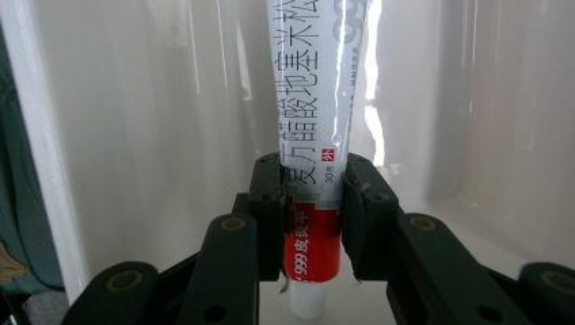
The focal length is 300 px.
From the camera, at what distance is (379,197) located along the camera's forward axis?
81mm

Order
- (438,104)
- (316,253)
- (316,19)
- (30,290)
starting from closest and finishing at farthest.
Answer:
(316,19) → (316,253) → (438,104) → (30,290)

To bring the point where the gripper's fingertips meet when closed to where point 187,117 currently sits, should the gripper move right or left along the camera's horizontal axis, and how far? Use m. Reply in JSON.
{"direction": "left", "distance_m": 0.071}

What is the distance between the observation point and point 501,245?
0.197m

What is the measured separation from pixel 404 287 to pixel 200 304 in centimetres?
4.9

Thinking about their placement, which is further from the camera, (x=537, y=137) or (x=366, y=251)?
(x=537, y=137)

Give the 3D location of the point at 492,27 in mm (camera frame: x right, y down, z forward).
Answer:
(119, -78, 168)

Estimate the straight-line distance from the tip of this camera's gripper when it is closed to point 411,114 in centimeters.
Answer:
10.3

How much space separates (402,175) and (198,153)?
13.2 cm

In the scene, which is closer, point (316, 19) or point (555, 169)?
point (316, 19)

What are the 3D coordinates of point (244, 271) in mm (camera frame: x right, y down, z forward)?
(-8, 22, 58)

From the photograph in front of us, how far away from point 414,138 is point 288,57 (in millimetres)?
130

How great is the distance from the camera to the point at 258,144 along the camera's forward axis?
0.189 metres

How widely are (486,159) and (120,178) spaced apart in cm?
23.8

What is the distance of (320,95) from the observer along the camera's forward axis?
8.4cm

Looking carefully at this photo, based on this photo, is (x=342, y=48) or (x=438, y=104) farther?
(x=438, y=104)

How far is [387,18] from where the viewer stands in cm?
17.0

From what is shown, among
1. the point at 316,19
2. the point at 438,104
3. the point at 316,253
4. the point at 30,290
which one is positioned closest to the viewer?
the point at 316,19

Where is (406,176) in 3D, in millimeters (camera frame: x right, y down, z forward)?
(77, 9, 189)

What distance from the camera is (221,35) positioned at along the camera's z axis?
175 mm

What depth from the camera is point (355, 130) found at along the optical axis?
0.185 metres

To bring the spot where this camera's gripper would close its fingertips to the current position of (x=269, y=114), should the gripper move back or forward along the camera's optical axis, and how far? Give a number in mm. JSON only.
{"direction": "forward", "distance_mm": 72}

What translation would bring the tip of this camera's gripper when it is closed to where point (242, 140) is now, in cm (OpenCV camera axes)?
(-3.7, -2.1, 7.6)

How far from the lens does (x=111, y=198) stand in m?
0.200

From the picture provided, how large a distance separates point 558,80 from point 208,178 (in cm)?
22.1

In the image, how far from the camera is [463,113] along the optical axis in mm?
179

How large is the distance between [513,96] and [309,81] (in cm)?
16.0
